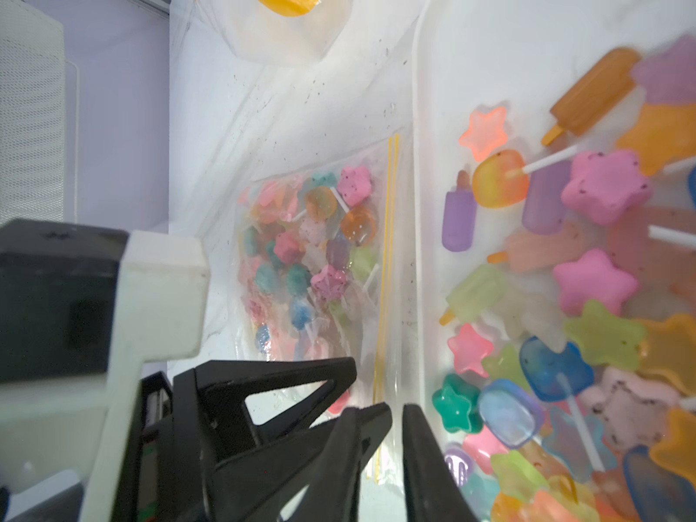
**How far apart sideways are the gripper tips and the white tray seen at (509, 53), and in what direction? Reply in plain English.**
Taken left-right from the claw, the white tray seen at (509, 53) is located 5.6 cm right.

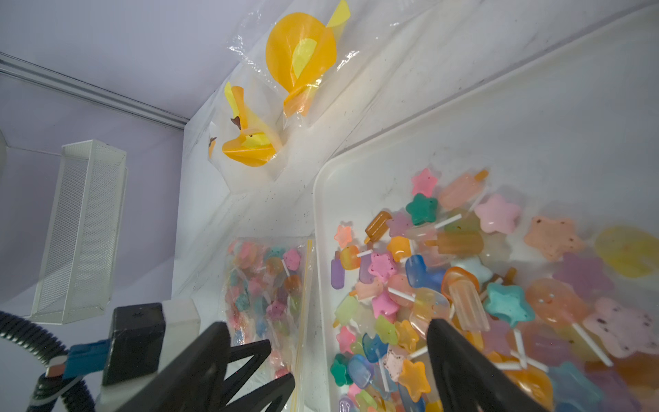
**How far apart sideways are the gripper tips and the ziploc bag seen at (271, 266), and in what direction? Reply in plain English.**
Taken left-right from the claw, the ziploc bag seen at (271, 266) is located 7.3 cm left.

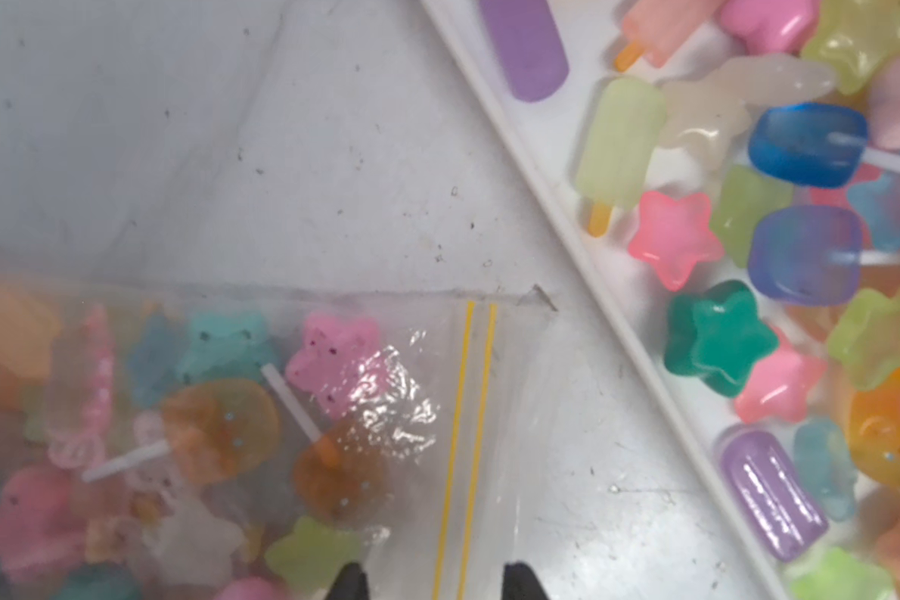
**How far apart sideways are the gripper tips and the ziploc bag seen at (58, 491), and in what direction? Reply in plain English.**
Taken left-right from the claw, the ziploc bag seen at (58, 491) is located 8.6 cm left.

